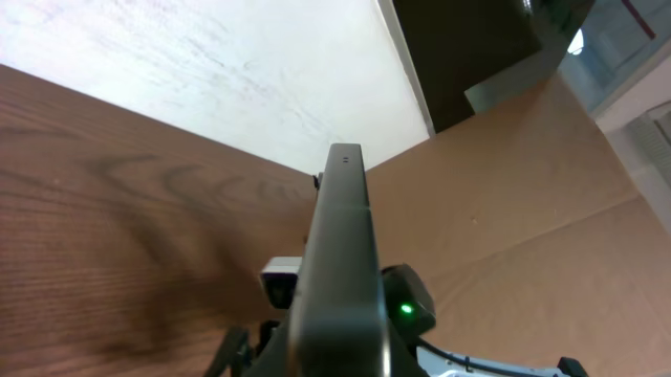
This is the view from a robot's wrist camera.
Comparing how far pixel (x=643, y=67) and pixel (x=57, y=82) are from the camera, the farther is pixel (x=643, y=67).
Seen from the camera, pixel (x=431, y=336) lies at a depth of 105 centimeters.
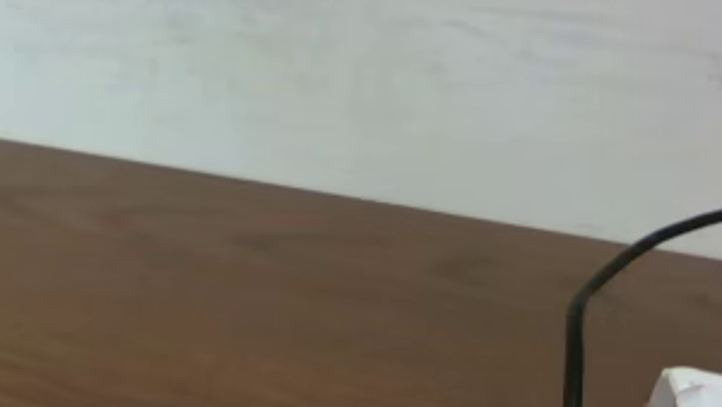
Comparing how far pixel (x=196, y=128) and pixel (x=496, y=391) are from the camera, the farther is pixel (x=196, y=128).
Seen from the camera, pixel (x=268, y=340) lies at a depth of 44 centimeters.
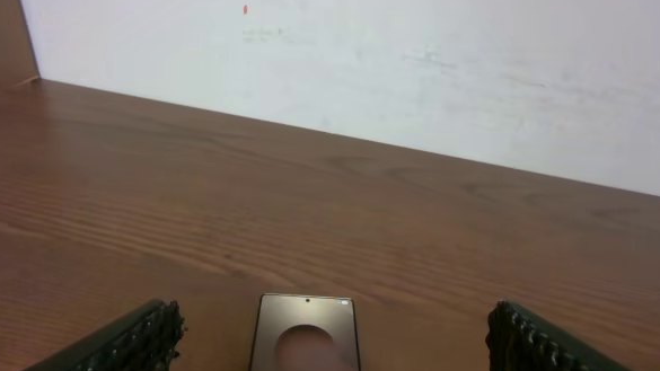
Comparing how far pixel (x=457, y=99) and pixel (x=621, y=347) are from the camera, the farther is pixel (x=457, y=99).
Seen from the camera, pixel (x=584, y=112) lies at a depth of 56 centimeters.
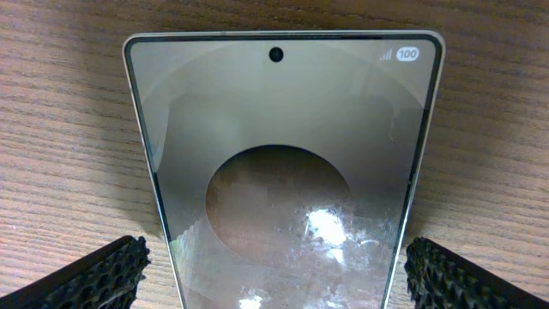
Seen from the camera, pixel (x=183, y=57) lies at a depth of 7 centimeters.
